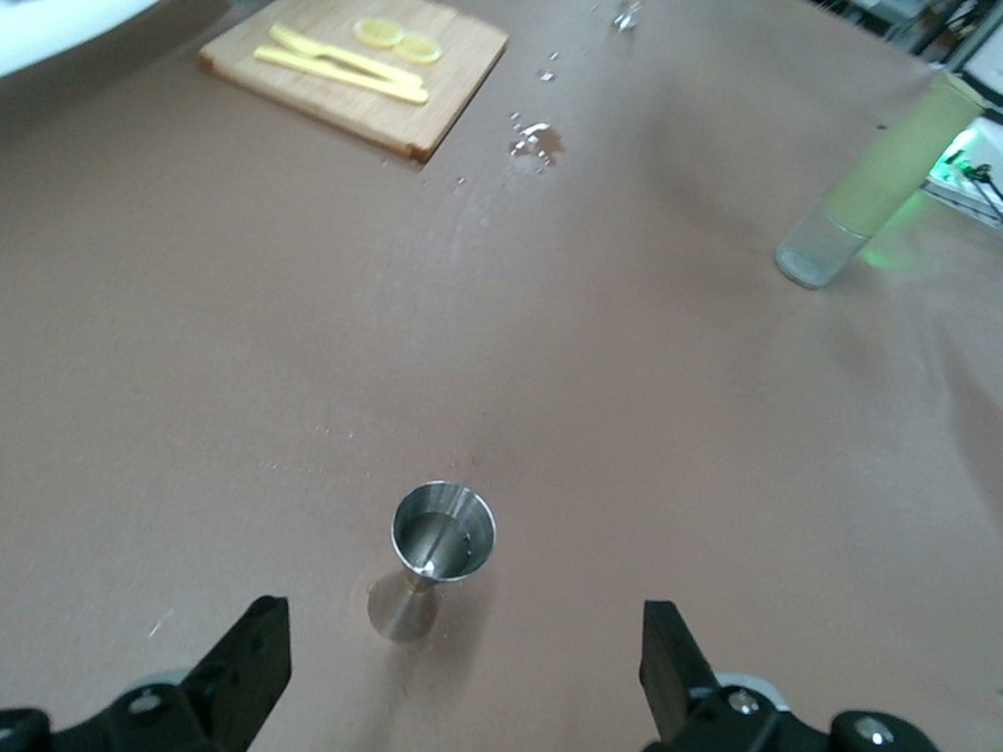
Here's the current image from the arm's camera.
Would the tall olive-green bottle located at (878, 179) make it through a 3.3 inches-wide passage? Yes
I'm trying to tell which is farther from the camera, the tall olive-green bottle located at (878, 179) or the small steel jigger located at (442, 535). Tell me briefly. My answer is the tall olive-green bottle.
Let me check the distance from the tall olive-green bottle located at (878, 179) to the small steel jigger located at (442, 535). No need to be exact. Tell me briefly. Roughly 23 inches.
